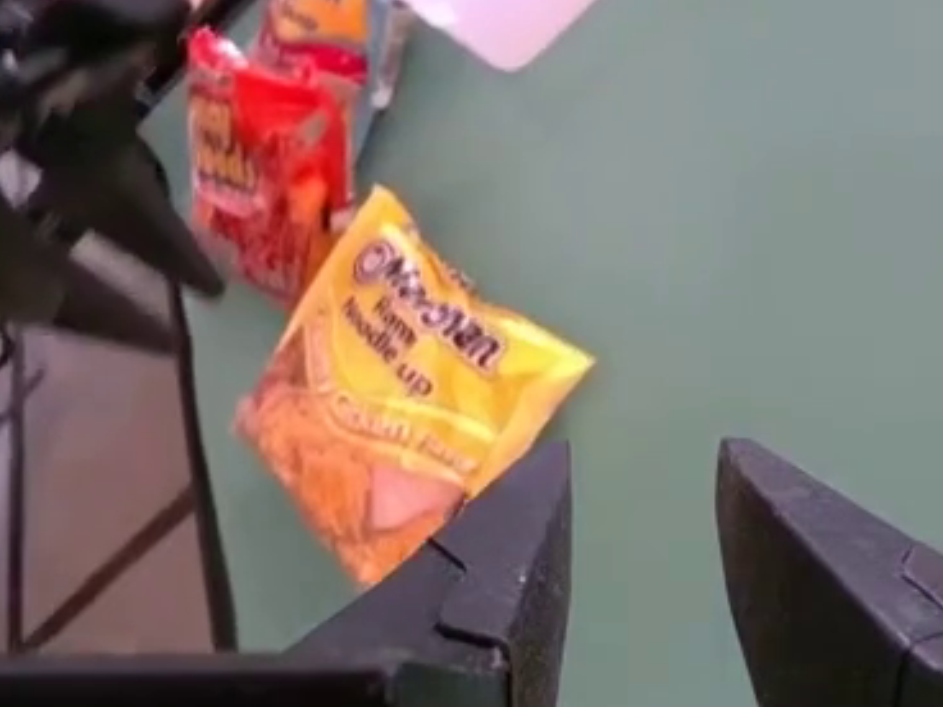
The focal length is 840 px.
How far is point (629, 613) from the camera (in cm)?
26.4
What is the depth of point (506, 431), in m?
0.281
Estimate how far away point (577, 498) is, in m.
0.291
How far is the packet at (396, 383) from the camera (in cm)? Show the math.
True size ≈ 10.1 cm
Edge pixels: (298, 503), (472, 292)
Size in the image = sqrt((472 - 298)^2 + (503 - 292)^2) = 273 px
Distance from the camera = focal length * true size / size in the image = 840 * 10.1 / 273 = 31.1 cm
